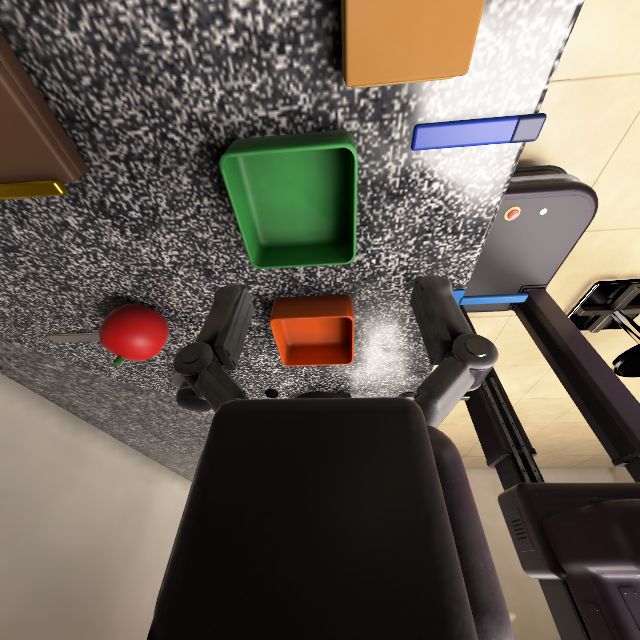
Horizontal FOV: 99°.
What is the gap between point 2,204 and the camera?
261 millimetres

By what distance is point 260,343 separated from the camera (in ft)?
1.358

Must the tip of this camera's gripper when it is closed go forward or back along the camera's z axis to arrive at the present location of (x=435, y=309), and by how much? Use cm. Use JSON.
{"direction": "back", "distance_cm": 2.3}

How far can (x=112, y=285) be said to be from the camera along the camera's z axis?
1.094 ft

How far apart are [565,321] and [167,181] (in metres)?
1.287

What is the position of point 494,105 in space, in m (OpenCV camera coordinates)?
(0.128, -0.158, 0.200)

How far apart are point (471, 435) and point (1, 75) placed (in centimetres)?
376.2

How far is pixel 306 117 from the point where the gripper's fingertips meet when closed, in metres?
0.167

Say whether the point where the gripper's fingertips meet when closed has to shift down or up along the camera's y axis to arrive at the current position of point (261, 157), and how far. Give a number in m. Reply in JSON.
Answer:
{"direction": "up", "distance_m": 0.122}

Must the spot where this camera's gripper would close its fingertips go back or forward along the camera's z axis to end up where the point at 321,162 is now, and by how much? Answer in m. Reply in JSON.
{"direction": "forward", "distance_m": 0.107}

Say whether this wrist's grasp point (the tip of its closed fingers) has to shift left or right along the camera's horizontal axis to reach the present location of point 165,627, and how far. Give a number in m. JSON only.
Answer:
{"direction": "left", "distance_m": 0.019}

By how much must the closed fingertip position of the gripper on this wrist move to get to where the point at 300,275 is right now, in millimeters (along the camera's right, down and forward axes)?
(-27, -40, 198)

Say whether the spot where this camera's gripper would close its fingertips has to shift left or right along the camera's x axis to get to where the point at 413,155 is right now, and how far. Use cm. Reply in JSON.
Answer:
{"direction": "right", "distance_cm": 7.3}

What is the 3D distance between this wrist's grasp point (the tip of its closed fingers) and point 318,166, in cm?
16.0

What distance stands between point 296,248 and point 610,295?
1.978 meters

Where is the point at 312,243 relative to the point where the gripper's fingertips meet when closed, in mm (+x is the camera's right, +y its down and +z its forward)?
(-12, -67, 160)

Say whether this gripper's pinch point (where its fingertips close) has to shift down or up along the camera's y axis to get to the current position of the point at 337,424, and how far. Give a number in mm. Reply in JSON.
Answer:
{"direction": "down", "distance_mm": 27}

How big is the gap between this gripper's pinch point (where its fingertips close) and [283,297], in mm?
226

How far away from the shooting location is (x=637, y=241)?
1267 mm

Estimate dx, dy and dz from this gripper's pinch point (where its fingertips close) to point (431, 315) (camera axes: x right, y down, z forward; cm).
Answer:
(3.5, 1.1, -2.4)
